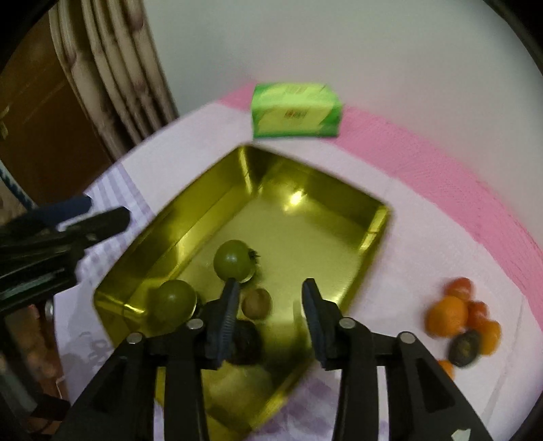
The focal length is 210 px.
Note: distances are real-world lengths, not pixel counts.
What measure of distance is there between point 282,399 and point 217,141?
33.6 cm

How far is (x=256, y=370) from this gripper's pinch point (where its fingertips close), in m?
0.079

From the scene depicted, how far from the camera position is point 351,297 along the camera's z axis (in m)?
0.136

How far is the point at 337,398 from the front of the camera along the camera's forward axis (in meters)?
0.120

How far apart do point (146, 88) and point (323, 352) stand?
3.823ft

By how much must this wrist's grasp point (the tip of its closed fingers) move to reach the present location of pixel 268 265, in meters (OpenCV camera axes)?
(-0.002, -0.004, 0.062)

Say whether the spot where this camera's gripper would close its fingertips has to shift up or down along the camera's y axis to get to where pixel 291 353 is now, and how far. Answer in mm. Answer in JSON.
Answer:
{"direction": "down", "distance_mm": 63}

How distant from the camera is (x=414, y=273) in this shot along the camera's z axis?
0.173 meters

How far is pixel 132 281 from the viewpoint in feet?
0.577

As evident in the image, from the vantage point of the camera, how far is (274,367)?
0.143m

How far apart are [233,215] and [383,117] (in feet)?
1.095

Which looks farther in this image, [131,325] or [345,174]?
[345,174]

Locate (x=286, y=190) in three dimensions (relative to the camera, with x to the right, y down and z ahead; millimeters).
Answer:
(19, -45, 235)

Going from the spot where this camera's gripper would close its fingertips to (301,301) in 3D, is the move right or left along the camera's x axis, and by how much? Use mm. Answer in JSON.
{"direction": "right", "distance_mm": 26}

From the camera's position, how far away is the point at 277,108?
25.5cm

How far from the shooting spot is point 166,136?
1.135ft

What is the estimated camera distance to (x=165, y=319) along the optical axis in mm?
150

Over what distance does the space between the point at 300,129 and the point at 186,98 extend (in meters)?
0.780

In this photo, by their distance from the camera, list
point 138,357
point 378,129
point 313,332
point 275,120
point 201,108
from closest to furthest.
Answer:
point 138,357, point 313,332, point 275,120, point 378,129, point 201,108

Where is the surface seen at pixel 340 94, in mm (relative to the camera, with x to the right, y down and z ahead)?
(144, -274, 343)

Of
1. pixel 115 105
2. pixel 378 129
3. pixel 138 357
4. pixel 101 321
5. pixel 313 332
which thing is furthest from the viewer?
pixel 115 105

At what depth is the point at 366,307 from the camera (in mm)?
164

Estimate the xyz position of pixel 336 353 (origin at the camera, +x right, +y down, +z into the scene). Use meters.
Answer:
(0.025, 0.046, 0.066)

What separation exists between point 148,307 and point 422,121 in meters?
0.479

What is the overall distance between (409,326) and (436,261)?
0.082 metres

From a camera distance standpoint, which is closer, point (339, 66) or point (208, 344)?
point (208, 344)
